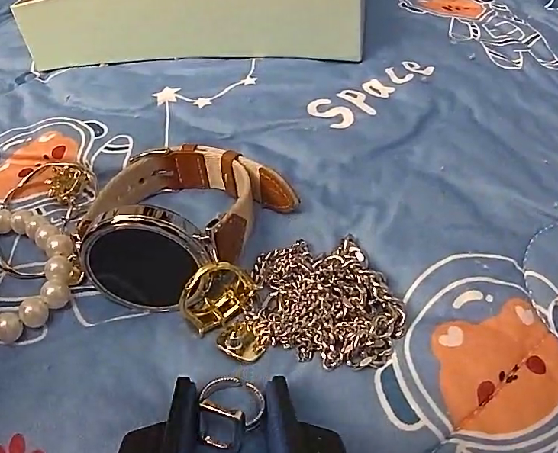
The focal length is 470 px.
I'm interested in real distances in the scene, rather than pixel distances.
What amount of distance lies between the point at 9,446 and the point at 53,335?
3.8cm

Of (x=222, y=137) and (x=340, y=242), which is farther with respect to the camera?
(x=222, y=137)

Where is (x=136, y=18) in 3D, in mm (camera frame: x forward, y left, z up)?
(225, 73, 113)

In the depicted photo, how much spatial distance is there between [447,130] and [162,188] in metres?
0.12

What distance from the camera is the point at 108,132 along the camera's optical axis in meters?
0.20

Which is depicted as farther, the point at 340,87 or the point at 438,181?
the point at 340,87

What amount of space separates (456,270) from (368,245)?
0.099ft

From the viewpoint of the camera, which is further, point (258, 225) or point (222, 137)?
point (222, 137)

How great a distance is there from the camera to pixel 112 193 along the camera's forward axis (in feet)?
0.52

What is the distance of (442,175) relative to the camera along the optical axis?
0.17m

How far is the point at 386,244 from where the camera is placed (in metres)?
0.15

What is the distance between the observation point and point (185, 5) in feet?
0.71

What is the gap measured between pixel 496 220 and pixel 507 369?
5.7cm

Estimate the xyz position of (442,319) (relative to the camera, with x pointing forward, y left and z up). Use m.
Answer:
(0.132, -0.049, -0.027)

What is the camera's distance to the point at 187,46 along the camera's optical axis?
0.23 metres

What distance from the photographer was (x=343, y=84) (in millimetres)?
212

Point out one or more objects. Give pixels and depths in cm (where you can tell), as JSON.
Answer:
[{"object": "pearl bracelet", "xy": [31, 274]}, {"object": "watch", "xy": [146, 258], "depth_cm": 13.1}, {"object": "small silver ring", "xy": [229, 409]}, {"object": "silver chain", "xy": [329, 304]}]

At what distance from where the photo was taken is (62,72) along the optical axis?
0.824 ft
